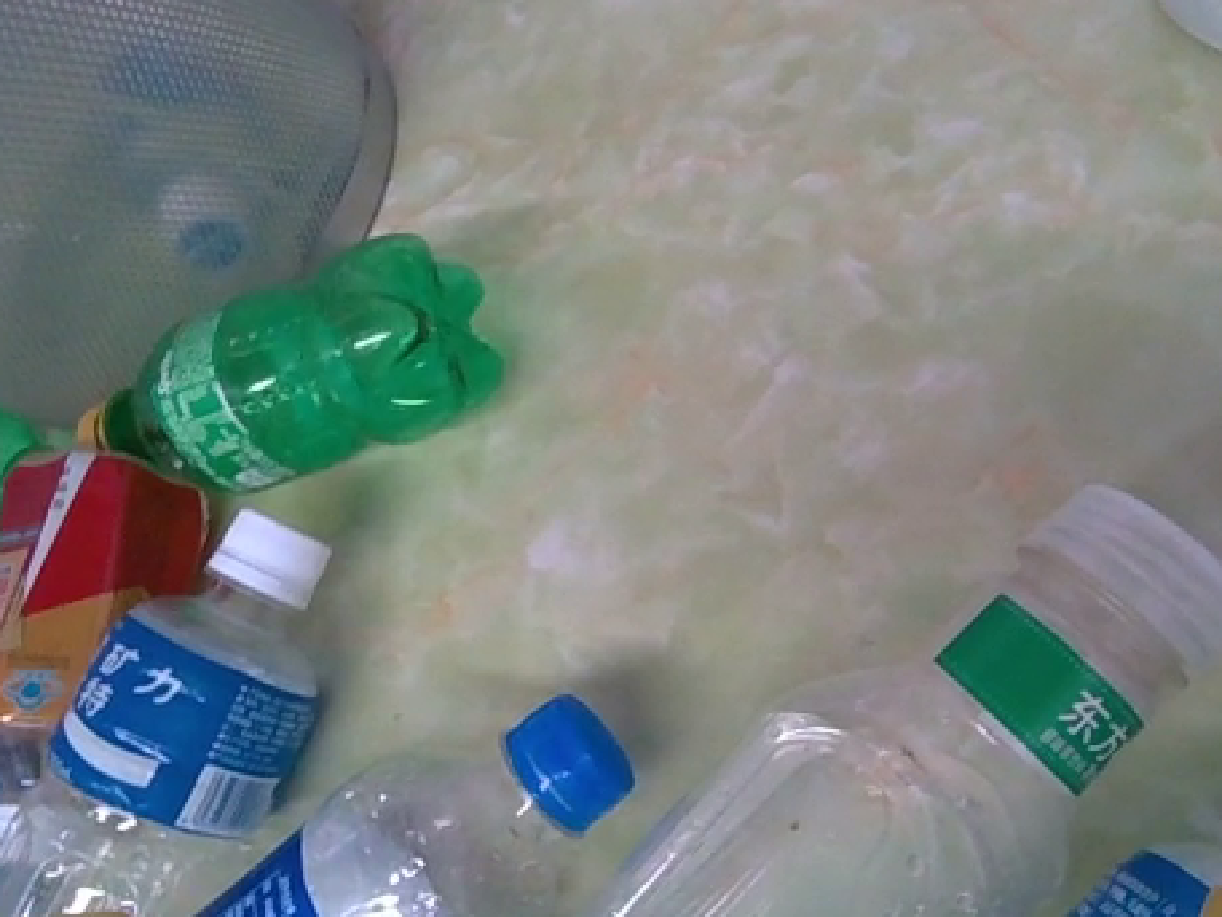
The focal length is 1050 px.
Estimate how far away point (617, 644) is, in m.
0.289
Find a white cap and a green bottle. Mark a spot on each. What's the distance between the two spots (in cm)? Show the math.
White cap: pixel (1102, 529), depth ~ 19.5 cm
Green bottle: pixel (280, 382), depth ~ 30.8 cm
Gap in the image plane ~ 19.9 cm
Depth gap = 30.8 - 19.5 = 11.3 cm
Distance = sqrt(gap in the image plane**2 + depth gap**2) = sqrt(19.9**2 + 11.3**2) = 22.9 cm
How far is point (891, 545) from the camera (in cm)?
26.2
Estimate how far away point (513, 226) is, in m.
0.366
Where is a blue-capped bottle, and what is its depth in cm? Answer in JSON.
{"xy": [430, 870], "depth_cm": 23.4}
